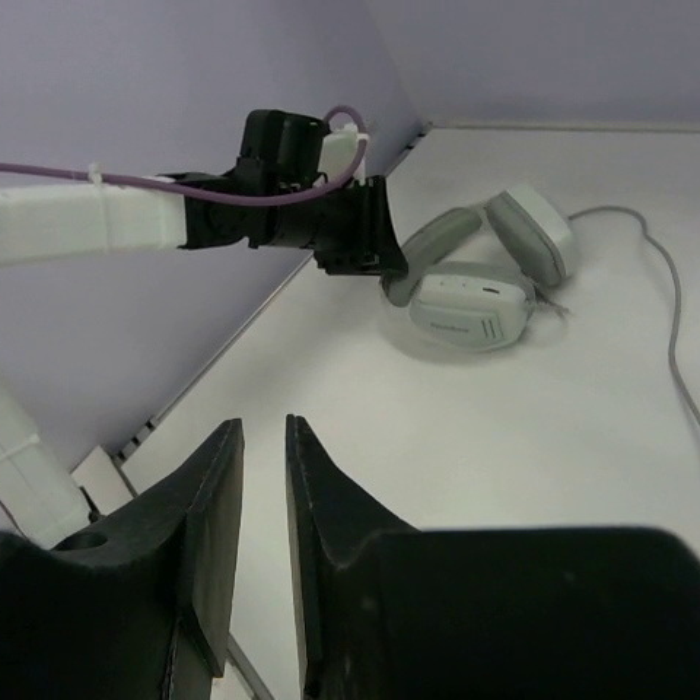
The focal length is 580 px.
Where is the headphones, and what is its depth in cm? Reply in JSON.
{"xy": [474, 306], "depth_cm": 54.6}
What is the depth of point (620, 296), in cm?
52.5
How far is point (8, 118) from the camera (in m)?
0.642
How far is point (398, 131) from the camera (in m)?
0.915
